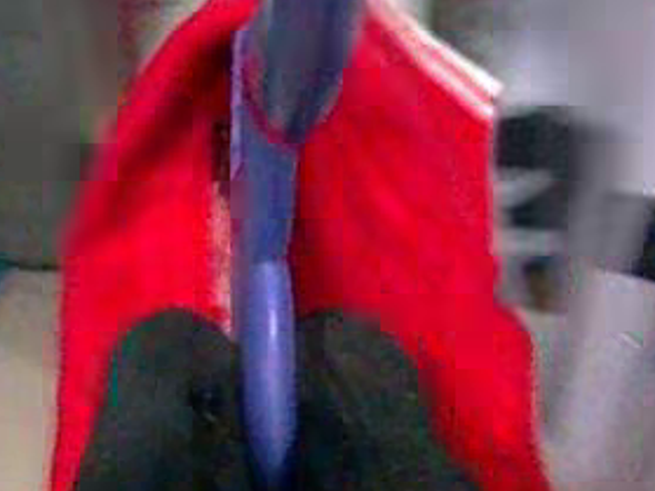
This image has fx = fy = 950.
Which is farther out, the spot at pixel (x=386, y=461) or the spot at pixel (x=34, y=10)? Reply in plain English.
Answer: Of the spot at pixel (x=386, y=461) and the spot at pixel (x=34, y=10), the more remote from the camera is the spot at pixel (x=34, y=10).
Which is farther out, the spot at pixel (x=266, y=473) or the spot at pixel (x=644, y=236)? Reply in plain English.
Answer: Of the spot at pixel (x=266, y=473) and the spot at pixel (x=644, y=236), the more remote from the camera is the spot at pixel (x=644, y=236).
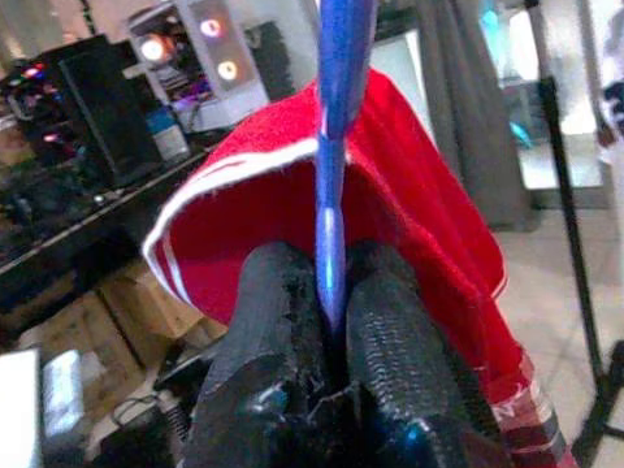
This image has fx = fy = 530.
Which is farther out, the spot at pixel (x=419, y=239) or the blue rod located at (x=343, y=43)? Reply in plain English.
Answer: Of the spot at pixel (x=419, y=239) and the blue rod located at (x=343, y=43), the more remote from the camera is the spot at pixel (x=419, y=239).
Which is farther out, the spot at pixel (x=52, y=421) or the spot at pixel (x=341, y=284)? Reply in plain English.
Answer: Of the spot at pixel (x=52, y=421) and the spot at pixel (x=341, y=284), the more remote from the camera is the spot at pixel (x=52, y=421).
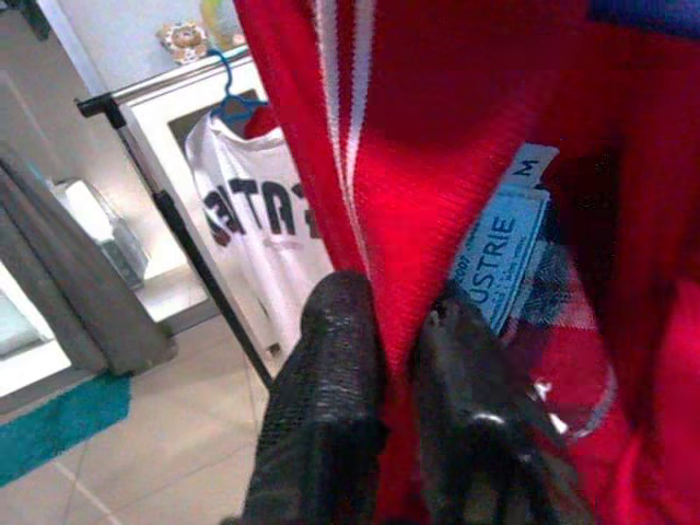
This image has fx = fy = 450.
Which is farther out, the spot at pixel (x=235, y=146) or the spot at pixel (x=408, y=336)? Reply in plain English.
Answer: Of the spot at pixel (x=235, y=146) and the spot at pixel (x=408, y=336), the more remote from the camera is the spot at pixel (x=235, y=146).
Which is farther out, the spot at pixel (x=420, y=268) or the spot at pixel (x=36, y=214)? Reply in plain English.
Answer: Of the spot at pixel (x=420, y=268) and the spot at pixel (x=36, y=214), the more remote from the camera is the spot at pixel (x=36, y=214).
